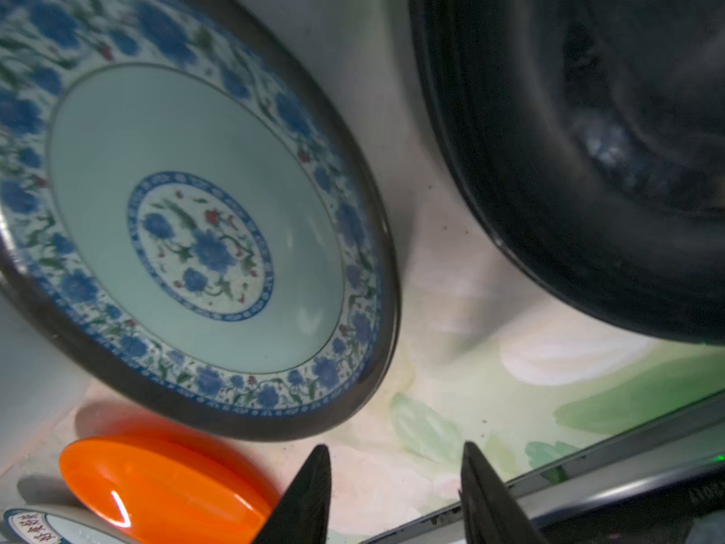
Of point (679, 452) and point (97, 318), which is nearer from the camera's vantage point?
point (679, 452)

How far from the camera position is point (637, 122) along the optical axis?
64 mm

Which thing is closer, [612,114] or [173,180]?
[612,114]

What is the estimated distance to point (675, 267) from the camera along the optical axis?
0.240ft

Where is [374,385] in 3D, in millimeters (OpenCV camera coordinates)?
(6, 43, 120)

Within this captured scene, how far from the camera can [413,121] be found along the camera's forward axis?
0.080m

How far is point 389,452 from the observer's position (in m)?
0.150

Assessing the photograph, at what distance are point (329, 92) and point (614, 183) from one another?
75 millimetres

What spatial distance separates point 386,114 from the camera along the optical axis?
81 mm

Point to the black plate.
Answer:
(631, 188)

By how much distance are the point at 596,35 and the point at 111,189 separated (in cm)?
14.2

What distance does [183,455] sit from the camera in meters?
0.174

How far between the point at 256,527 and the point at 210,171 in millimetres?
229

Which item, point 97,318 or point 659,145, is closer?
point 659,145

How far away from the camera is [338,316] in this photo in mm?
115

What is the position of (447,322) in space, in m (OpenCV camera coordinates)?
(0.031, 0.017, 0.106)

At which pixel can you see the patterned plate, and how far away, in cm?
(194, 221), 11.0 cm

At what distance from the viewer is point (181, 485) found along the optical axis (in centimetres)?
21.2

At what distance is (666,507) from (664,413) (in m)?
0.043
